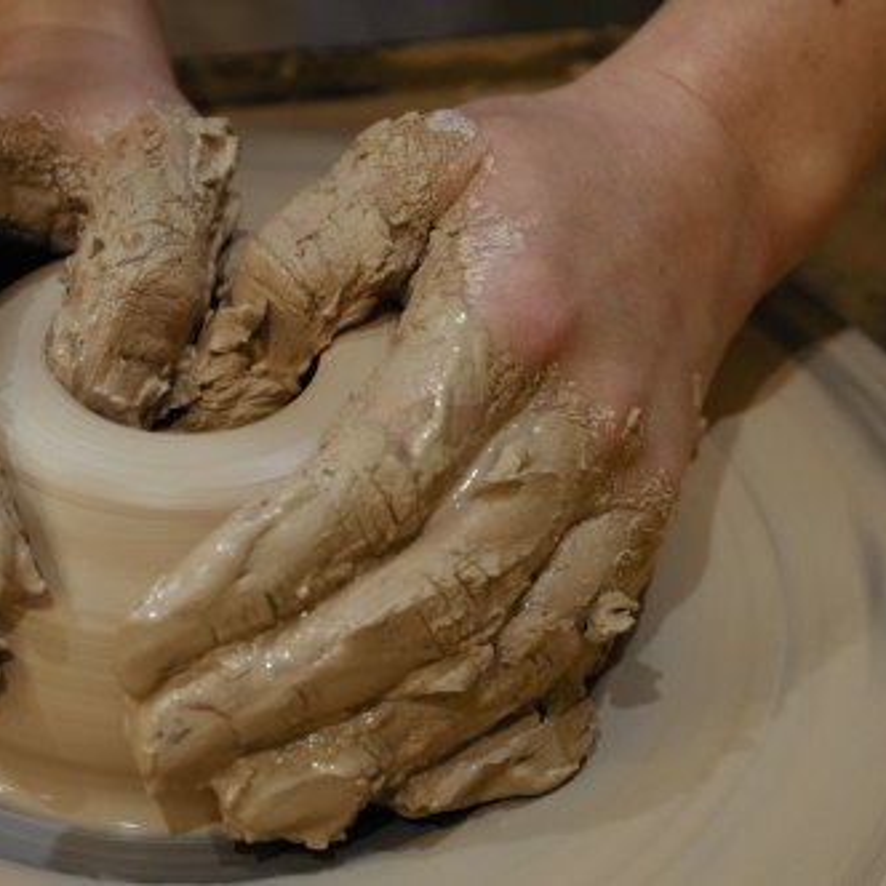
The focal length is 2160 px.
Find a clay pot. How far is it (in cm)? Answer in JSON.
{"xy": [105, 561], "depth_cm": 43.0}
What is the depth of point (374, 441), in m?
0.41
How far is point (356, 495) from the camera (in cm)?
40.5
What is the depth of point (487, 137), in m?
0.45
